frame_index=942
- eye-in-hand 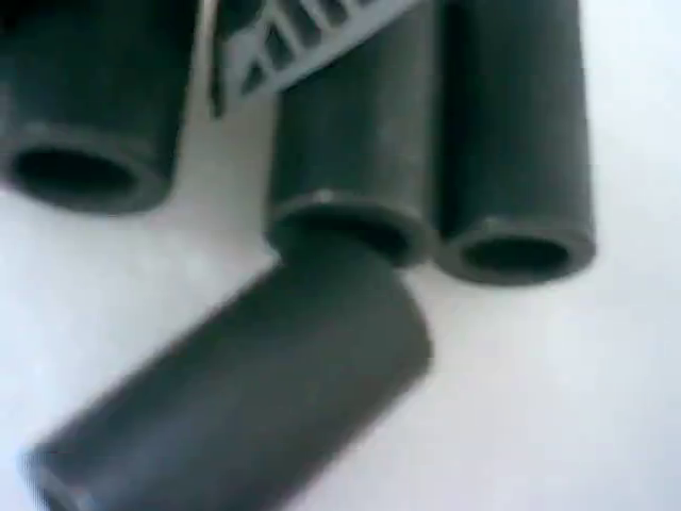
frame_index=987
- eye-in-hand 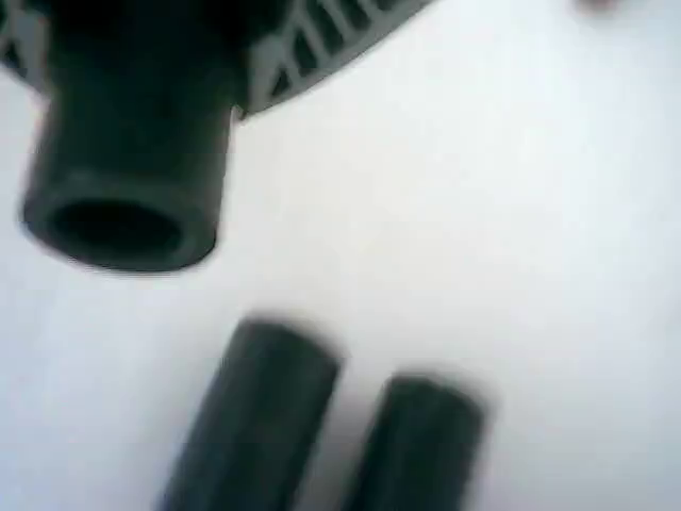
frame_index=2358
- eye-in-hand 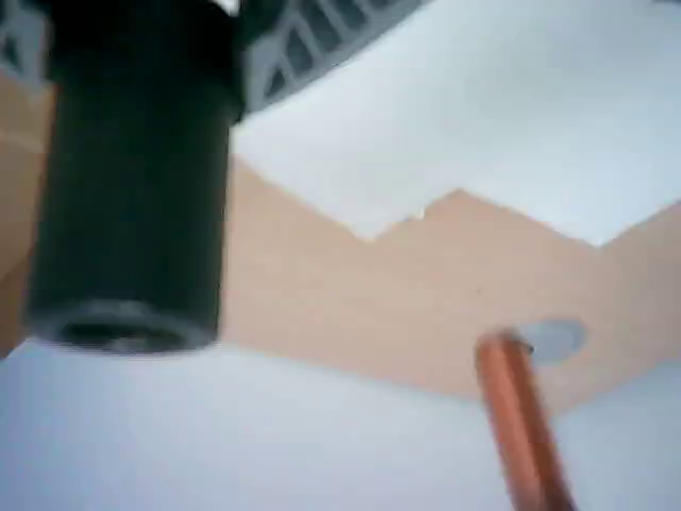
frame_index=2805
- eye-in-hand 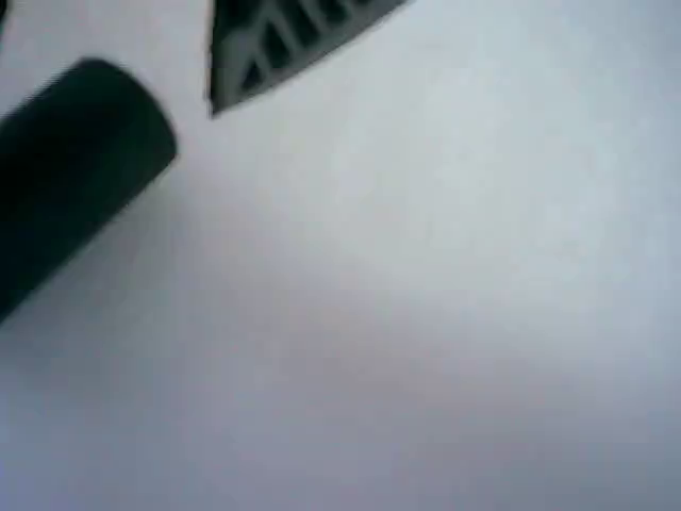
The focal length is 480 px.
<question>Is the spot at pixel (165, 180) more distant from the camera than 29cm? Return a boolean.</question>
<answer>False</answer>
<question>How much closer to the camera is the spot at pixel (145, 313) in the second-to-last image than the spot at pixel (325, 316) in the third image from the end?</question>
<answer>12.8cm</answer>
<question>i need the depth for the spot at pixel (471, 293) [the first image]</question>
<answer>13.8cm</answer>
